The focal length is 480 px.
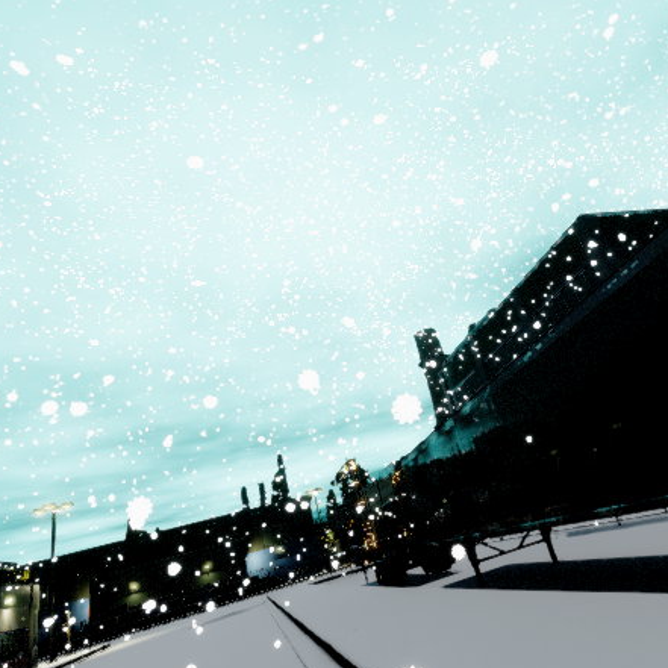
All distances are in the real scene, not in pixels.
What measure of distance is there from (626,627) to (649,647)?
0.65 m

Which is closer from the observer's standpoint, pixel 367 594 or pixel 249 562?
pixel 367 594

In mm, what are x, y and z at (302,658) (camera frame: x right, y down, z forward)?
(-474, 5685, 8736)

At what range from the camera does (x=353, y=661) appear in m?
6.08

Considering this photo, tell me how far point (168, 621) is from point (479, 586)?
51.8 metres

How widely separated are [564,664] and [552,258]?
1164 inches

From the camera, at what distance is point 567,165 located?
10.2m

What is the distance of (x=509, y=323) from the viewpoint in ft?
115

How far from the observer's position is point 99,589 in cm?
5955

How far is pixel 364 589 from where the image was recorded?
1646cm

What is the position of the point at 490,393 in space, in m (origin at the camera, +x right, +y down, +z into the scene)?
(3.25, 1.21, 9.60)

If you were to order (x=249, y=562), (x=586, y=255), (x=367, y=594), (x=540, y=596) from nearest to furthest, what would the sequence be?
(x=540, y=596) → (x=367, y=594) → (x=586, y=255) → (x=249, y=562)

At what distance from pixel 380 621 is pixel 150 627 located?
54532mm

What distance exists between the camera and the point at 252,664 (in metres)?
10.3

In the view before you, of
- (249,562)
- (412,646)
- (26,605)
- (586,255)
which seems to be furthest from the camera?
(249,562)

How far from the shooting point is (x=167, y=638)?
28.1m

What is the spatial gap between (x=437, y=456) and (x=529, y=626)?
8144 millimetres

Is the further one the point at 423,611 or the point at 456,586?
the point at 456,586

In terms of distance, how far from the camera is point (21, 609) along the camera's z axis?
110 ft

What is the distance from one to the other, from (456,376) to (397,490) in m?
25.2

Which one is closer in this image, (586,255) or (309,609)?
(309,609)

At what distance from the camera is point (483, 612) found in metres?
6.51

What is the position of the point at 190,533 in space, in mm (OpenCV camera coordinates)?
(-19164, 27636, 70563)
